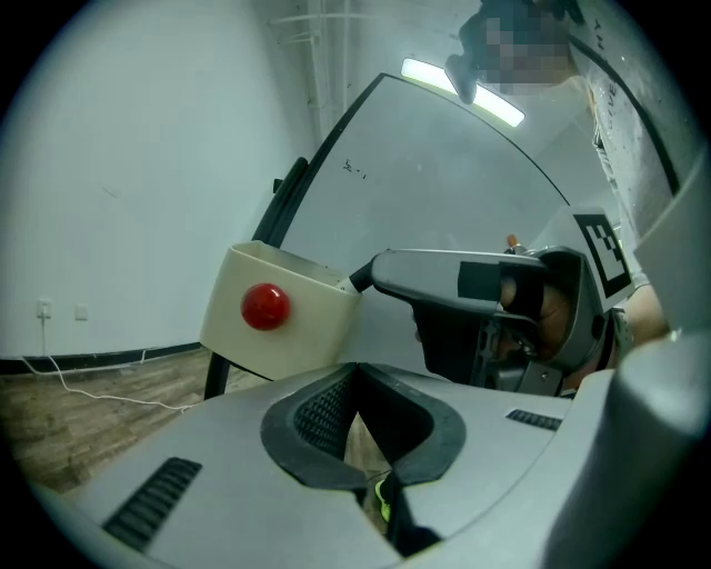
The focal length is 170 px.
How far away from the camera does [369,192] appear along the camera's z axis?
0.821ft

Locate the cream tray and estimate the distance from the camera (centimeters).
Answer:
(306, 323), 11.1 centimeters

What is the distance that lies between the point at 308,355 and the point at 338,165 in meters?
0.286

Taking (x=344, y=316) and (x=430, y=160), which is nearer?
(x=344, y=316)

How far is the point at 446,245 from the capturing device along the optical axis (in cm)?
26.0

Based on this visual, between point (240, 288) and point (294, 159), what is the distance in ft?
8.811

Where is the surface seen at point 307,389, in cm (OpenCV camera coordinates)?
(-2.1, 4.9, 6.8)

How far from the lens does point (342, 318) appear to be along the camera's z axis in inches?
4.61

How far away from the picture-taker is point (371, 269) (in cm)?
11.3

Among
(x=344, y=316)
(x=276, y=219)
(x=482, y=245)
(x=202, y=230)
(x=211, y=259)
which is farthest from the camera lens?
(x=211, y=259)

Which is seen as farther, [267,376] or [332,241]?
[332,241]

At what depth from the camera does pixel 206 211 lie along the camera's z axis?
3.561 ft

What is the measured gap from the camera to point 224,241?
1422mm

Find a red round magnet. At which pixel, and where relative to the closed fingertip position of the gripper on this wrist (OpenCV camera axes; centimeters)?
(264, 306), offset (-6.0, -4.0, -1.9)

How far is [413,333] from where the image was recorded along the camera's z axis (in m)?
0.230

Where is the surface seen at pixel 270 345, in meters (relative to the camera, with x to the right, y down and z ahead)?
(-0.058, 0.043, 0.107)

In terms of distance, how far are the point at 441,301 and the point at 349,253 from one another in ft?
0.538

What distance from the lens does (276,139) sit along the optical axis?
149.9cm

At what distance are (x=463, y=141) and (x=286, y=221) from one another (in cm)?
50.4
